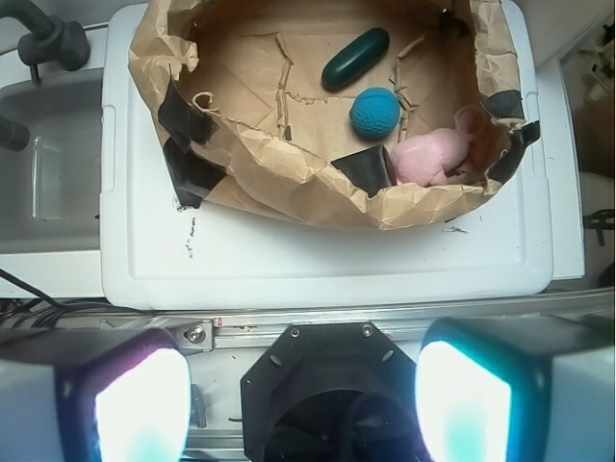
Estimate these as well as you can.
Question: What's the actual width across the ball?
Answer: Probably around 4.1 cm.

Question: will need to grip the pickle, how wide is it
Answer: 2.7 cm or so.

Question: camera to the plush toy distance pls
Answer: I'd estimate 25.0 cm.

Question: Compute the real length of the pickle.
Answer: It's 7.4 cm long.

